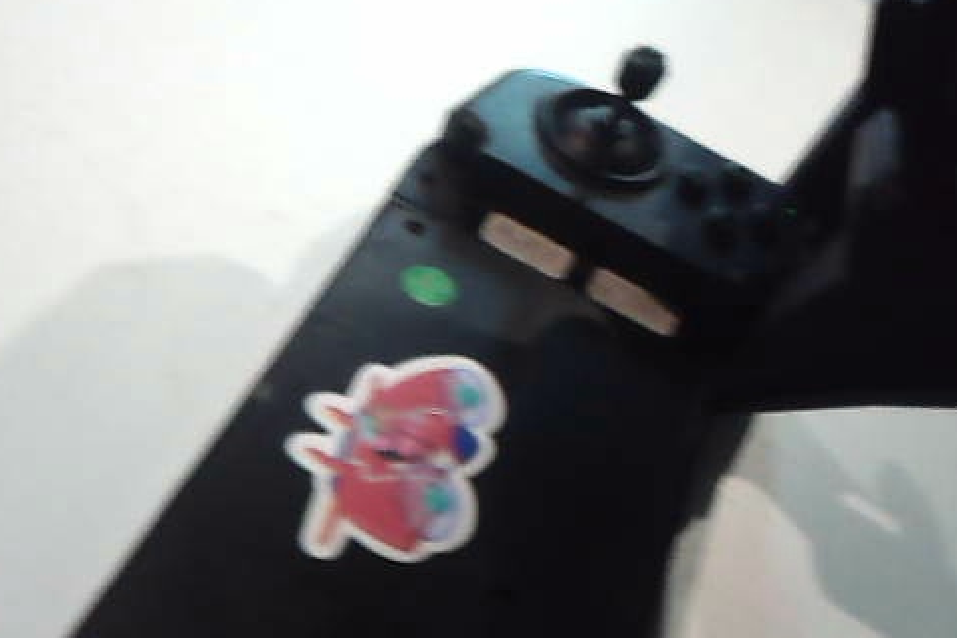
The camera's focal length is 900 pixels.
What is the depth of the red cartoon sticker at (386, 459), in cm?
15.8
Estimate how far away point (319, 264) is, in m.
0.205
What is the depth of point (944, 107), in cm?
16.0
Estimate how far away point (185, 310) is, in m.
0.186
